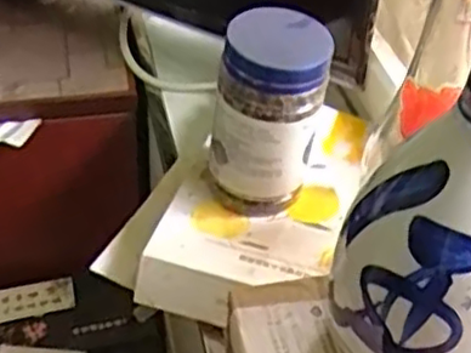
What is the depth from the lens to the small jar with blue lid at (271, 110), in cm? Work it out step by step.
Edges: (284, 7), (245, 213)
True size across the line of sight ≈ 13.4 cm
Size in the image = √((284 - 245)² + (213 - 7)²) = 210 px
Focal length ≈ 780 px
Distance from the camera = focal length × true size / size in the image = 780 × 13.4 / 210 = 49.8 cm
